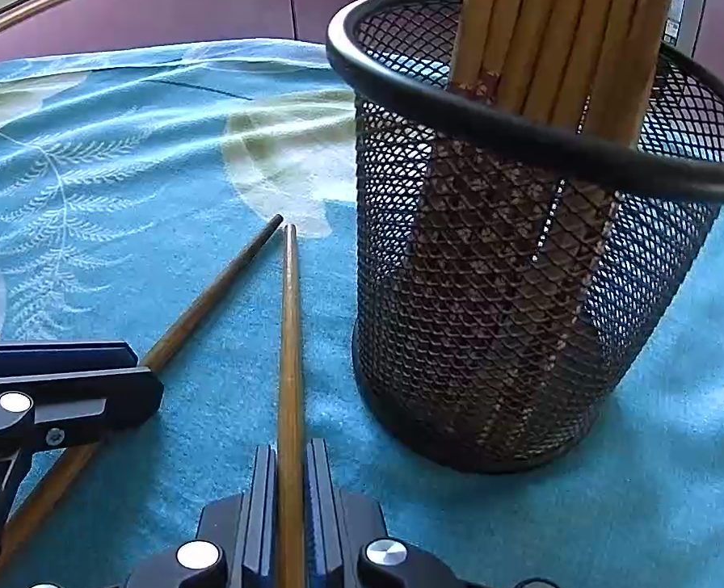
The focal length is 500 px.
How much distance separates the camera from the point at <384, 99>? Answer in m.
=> It's 0.07 meters away.
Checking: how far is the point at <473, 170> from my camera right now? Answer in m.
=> 0.07 meters from the camera.
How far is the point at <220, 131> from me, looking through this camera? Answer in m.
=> I'd estimate 0.24 meters.
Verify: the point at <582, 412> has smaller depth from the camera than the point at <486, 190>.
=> No
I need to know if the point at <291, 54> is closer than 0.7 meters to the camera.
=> Yes
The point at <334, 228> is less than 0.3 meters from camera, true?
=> Yes
